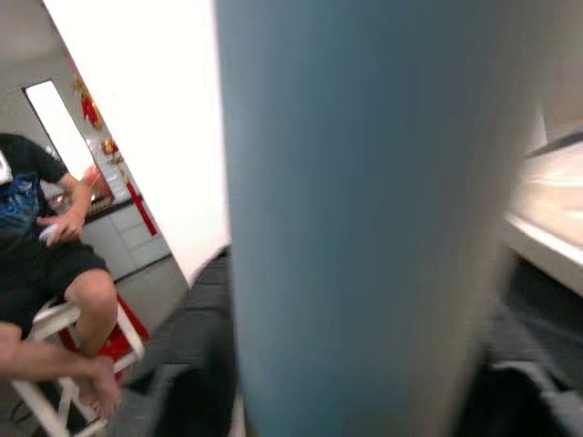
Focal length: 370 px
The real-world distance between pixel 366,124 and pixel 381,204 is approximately 1 centimeter.
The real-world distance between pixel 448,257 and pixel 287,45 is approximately 4 centimeters.
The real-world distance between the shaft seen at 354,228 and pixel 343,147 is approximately 1 centimeter.
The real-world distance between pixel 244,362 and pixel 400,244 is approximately 3 centimeters.
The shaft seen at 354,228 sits 5 centimeters from the camera.
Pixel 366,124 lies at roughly 4 centimeters from the camera.
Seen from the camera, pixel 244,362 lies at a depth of 6 centimeters.
